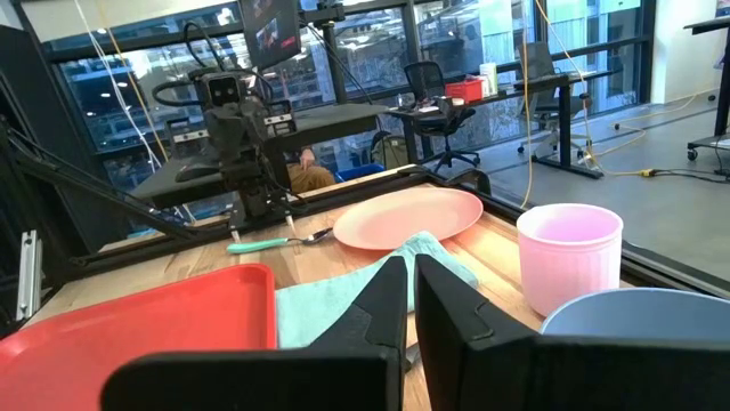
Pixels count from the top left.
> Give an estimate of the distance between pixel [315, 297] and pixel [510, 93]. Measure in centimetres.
The distance is about 242.8 cm.
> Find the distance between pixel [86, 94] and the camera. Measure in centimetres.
It's 330.6 cm away.
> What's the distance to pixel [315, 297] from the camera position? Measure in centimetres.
Looks like 45.1 cm.
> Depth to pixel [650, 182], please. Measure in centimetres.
Around 268.4 cm.
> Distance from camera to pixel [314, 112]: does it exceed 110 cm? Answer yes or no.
Yes.
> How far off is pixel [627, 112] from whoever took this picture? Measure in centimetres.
Around 447.5 cm.
